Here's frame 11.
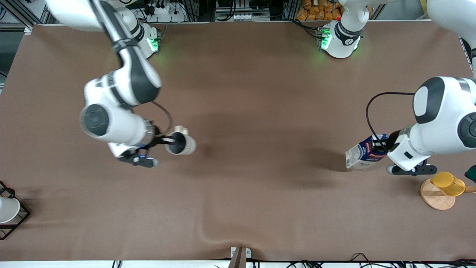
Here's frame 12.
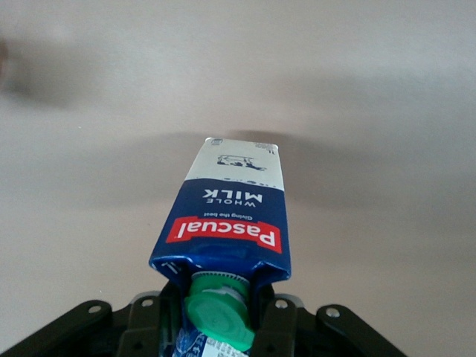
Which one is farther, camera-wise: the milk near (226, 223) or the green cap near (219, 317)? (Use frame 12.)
I'd go with the milk.

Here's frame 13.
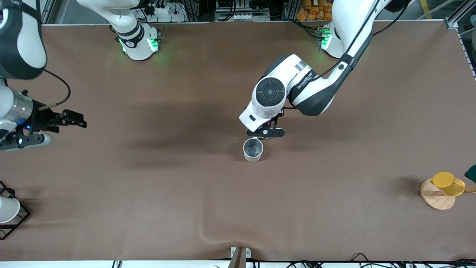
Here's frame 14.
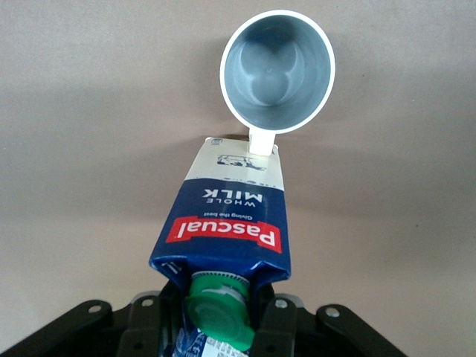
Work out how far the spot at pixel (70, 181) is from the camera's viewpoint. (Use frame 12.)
Around 39.3 cm.

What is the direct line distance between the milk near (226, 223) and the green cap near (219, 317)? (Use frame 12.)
Somewhere around 4.2 cm.

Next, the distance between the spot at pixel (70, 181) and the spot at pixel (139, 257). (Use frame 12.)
About 14.6 cm.

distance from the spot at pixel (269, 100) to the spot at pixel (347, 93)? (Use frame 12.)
Around 9.6 cm, point to point.

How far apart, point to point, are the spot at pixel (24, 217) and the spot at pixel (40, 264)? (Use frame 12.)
About 8.1 cm.

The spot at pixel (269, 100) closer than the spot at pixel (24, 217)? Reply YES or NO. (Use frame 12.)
YES

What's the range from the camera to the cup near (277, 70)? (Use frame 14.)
The cup near (277, 70) sits about 28.6 cm away.

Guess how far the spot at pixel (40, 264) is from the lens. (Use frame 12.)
About 44.1 cm.

